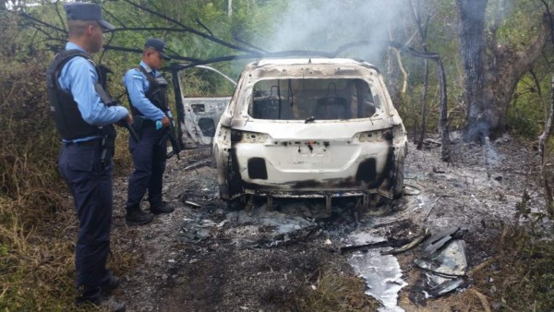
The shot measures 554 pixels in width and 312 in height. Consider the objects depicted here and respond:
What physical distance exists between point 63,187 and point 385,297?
4.15 metres

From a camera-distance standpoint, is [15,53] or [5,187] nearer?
[5,187]

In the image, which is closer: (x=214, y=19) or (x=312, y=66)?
(x=312, y=66)

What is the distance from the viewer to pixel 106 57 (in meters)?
10.2

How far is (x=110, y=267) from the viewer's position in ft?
12.0

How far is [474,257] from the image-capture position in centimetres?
369

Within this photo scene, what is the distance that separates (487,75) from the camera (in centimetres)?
710

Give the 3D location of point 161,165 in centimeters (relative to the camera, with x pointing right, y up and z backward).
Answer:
(-130, -11, -495)

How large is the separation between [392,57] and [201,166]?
6720mm

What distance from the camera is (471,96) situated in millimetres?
7246

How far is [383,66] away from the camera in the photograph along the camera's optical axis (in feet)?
40.7

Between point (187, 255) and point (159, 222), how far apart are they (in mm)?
882

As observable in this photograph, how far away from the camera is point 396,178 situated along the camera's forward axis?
14.1ft

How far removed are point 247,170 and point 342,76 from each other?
4.41ft

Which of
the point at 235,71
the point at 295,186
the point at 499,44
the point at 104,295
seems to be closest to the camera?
the point at 104,295

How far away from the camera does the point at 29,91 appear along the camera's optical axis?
533 cm

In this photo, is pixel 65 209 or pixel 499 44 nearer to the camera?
pixel 65 209

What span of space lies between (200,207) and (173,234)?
70 cm

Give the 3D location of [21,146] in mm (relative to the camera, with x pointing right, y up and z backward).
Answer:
(-2998, 114, -5199)

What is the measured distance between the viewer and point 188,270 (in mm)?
3760

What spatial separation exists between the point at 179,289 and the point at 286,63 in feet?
8.15

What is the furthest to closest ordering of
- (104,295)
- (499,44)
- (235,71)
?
(235,71)
(499,44)
(104,295)

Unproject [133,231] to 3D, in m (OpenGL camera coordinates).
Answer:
(-1.47, -0.77, -4.52)
